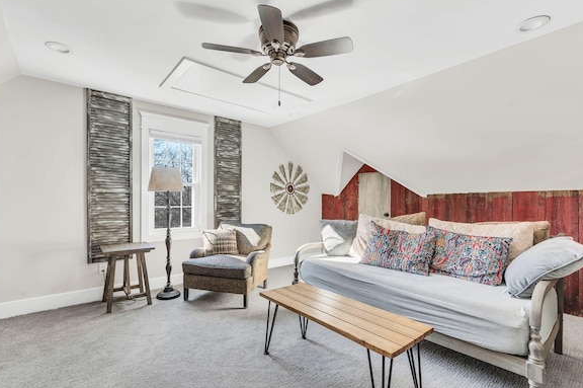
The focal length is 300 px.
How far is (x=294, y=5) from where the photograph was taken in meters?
1.86

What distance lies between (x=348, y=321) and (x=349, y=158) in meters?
3.26

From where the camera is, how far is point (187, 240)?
411 cm

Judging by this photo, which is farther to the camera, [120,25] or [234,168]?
[234,168]

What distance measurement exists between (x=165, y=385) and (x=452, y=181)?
12.1 feet

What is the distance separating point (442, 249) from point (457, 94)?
1426 mm

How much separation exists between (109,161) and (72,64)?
3.67 ft

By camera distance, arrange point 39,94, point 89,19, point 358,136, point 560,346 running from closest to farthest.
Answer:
point 89,19, point 560,346, point 39,94, point 358,136

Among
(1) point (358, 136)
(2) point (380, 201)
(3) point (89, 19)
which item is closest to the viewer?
(3) point (89, 19)

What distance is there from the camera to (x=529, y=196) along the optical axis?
135 inches

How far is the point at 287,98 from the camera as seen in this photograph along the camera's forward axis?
140 inches

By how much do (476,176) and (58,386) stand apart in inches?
168

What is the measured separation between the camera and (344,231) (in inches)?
138

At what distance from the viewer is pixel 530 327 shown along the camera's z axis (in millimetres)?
1775

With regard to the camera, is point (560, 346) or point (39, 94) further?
point (39, 94)

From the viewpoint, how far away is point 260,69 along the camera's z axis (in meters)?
2.21

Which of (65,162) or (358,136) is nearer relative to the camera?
(65,162)

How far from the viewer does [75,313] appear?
298cm

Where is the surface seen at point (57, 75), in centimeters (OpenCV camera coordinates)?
(-239, -121, 293)

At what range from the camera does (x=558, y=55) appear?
87.0 inches

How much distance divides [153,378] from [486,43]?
3.34 meters

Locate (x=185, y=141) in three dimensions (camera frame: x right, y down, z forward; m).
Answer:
(-1.47, -0.73, 4.08)

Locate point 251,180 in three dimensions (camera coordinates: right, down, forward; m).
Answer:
(-0.65, -0.21, 4.81)
